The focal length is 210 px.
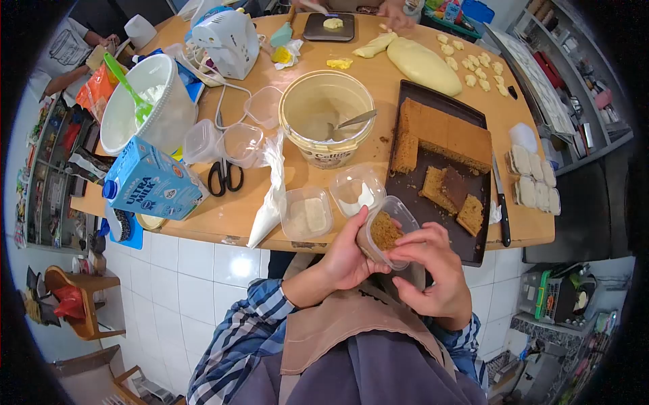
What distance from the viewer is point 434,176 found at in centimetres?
34.8

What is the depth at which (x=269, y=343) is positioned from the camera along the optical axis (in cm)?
20.1

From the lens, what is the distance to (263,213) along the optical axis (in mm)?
317

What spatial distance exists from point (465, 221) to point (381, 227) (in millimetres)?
201

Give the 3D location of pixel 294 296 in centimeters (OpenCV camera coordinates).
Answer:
(-4.6, 14.0, 29.0)

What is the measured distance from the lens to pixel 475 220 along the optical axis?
327 millimetres

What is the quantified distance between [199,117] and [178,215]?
23.7 centimetres

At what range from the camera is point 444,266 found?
174 millimetres

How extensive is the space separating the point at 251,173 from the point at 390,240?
271 mm

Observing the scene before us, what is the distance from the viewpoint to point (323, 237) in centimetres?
34.9

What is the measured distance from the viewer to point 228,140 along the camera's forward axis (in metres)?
0.371

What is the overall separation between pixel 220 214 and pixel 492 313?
1.634 meters

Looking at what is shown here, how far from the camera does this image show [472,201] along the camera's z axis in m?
0.335

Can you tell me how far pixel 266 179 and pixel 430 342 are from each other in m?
0.372

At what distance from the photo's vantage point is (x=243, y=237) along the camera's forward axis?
0.354m

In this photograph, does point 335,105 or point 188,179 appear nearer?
point 188,179

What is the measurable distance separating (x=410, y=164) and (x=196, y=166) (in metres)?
0.417

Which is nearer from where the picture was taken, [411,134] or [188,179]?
[188,179]

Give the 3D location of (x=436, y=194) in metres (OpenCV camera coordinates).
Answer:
(0.195, -0.016, 0.325)

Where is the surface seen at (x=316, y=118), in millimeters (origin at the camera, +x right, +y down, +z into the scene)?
(-15, -154, 354)
